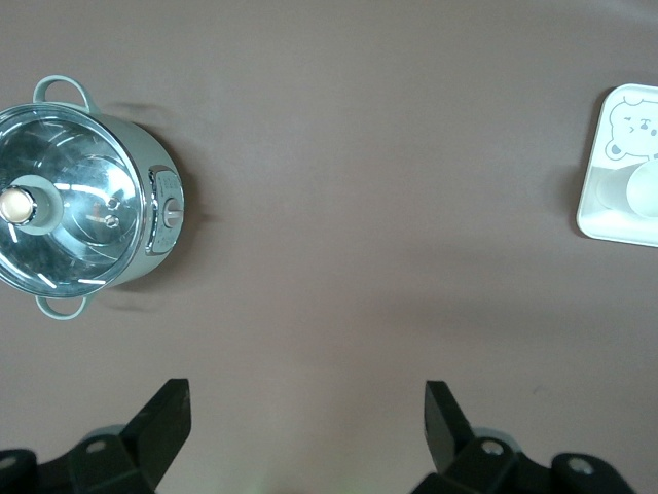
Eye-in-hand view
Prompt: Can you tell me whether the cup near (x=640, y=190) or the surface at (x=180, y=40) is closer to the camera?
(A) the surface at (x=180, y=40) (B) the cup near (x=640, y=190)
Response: B

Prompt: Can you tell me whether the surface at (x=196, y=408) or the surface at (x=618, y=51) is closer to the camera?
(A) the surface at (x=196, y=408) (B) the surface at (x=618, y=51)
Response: B

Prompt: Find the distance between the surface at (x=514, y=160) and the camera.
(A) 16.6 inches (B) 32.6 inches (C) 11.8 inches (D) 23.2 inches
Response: D

